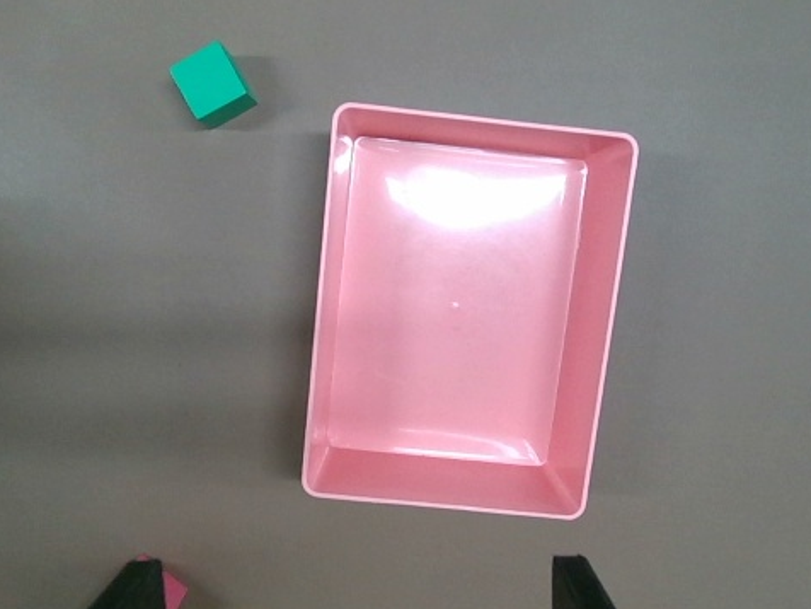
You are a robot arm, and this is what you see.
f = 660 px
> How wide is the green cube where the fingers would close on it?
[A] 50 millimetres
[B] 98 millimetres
A
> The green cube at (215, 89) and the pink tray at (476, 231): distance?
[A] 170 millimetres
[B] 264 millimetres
B
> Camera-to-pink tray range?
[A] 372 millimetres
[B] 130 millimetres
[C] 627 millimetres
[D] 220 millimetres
C
